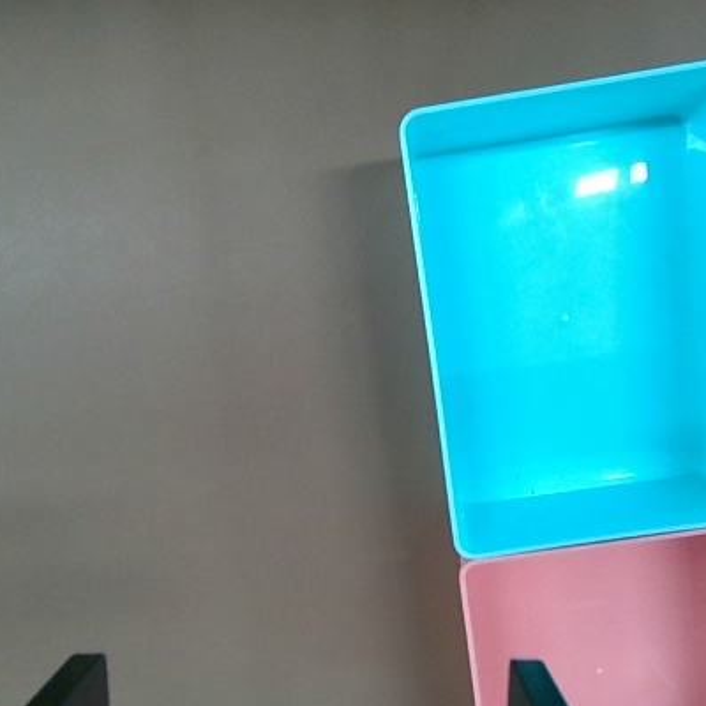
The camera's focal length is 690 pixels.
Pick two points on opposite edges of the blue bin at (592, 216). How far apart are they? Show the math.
Real span ≈ 31.1 cm
Opposite edges: (578, 83), (638, 533)
Span in pixels = √((638 − 578)² + (533 − 83)²) = 454 px
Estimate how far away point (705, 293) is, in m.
0.533
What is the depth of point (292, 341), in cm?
56.6
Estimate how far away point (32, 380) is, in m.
0.578
